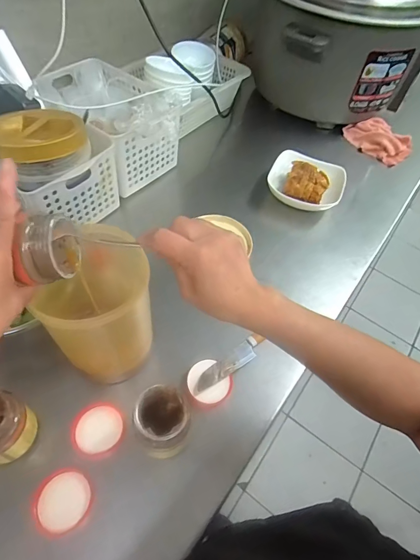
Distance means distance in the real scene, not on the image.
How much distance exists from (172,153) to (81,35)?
299mm

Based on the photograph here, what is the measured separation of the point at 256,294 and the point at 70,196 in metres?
0.387

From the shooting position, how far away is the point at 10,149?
0.464 meters

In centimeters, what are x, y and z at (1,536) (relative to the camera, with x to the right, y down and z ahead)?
(-22.3, 27.4, 37.7)

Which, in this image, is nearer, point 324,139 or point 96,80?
point 96,80

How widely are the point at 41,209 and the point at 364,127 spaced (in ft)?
2.551

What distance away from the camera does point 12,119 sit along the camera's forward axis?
1.754ft

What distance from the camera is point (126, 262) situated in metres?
0.503

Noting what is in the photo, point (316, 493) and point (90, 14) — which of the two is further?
point (316, 493)

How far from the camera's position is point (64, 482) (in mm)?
414

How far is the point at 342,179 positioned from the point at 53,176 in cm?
54.2

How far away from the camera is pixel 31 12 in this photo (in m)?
0.610

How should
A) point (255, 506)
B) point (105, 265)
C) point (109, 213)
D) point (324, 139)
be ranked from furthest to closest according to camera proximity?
point (255, 506) > point (324, 139) > point (109, 213) > point (105, 265)

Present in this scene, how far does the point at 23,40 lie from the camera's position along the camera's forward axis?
0.626m

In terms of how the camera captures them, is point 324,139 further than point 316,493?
No

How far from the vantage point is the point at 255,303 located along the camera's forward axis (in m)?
0.311

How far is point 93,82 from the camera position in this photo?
28.96 inches

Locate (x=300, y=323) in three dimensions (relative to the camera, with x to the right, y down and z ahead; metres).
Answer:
(0.081, 0.039, 0.314)

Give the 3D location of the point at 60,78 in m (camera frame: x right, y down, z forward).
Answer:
(-0.302, -0.407, 0.710)

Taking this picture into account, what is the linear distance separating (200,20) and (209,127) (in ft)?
1.068

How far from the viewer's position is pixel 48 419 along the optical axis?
51.6 centimetres

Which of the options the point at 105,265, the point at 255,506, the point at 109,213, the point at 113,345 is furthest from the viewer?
the point at 255,506

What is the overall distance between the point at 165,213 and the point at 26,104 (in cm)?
32.8
